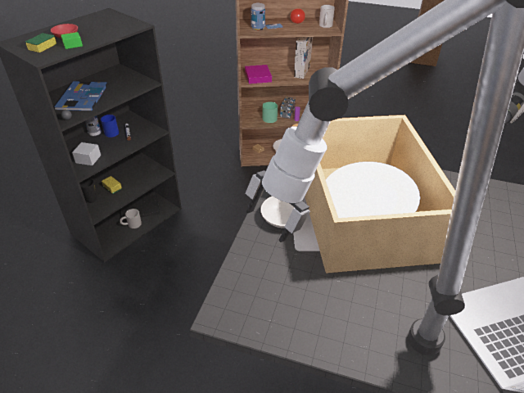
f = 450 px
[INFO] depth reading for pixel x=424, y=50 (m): 0.5
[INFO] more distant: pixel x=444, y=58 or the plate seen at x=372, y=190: pixel x=444, y=58
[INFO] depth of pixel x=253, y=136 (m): 3.0
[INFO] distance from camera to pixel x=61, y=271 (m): 2.2
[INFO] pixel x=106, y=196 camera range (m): 2.2
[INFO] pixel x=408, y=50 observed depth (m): 0.5
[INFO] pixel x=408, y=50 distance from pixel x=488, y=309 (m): 0.7
